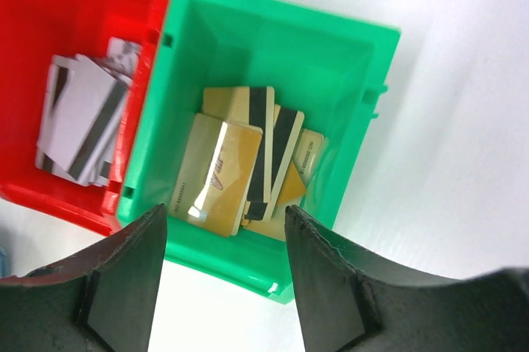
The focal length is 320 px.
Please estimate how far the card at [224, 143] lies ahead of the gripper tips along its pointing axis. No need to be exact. 9 centimetres
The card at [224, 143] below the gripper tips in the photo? no
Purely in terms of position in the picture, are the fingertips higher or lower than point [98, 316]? higher
